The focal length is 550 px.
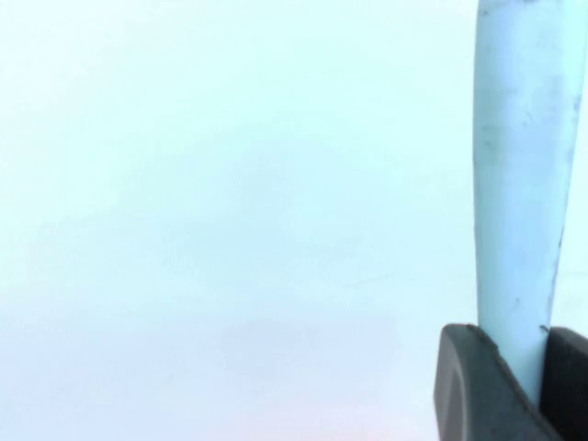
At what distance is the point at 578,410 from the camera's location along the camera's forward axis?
0.317 feet

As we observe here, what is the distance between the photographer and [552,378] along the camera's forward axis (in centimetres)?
10.5

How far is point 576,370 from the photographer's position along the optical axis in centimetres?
9.7

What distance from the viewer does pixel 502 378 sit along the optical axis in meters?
0.088

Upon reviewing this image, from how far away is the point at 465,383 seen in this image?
8.8cm

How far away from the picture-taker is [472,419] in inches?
3.06
